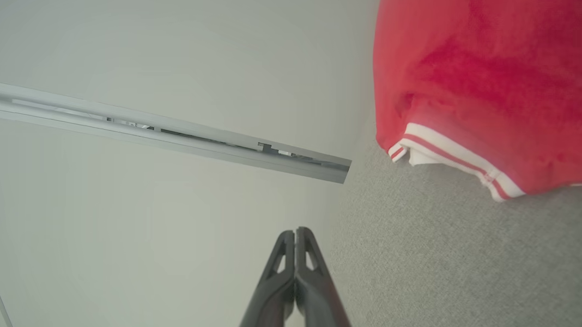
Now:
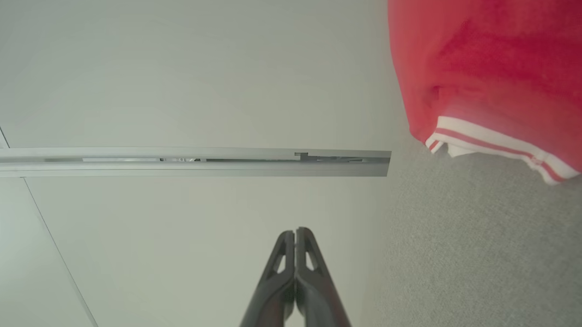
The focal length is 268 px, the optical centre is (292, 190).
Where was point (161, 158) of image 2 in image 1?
[108, 118]
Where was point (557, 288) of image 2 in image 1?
[488, 296]
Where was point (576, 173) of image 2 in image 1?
[521, 192]
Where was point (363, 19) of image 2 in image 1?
[348, 26]
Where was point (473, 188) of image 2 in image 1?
[425, 199]
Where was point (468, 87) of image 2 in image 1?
[440, 100]
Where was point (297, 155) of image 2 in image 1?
[260, 145]
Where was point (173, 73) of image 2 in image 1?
[141, 30]
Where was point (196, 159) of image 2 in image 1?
[150, 127]
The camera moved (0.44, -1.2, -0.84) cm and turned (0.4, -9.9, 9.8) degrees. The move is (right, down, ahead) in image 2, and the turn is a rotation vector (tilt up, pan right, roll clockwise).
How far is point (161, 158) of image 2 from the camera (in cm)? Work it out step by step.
Match in image 1: (108, 118)
Lens distortion: small
With the camera's turn undone = (108, 118) rotated by (-0.4, 9.9, -9.8) degrees = (161, 152)
Parallax in y = 152 − 158 = -6 px, too small to triangulate
Depth by eye ≈ 66.1 cm
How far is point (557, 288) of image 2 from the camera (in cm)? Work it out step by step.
Match in image 1: (488, 296)
Lens distortion: too large to triangulate
Depth by eye ≈ 13.8 cm
